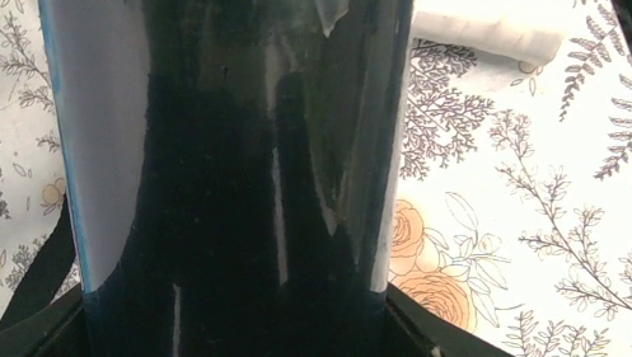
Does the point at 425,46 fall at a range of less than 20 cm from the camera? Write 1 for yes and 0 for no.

0

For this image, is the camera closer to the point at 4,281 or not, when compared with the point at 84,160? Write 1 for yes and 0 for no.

0

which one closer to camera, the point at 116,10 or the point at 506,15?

The point at 116,10.

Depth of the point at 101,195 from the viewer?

8.8 cm.

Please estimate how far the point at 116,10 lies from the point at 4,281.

24.9 cm.

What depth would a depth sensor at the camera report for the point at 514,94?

24.9 cm.

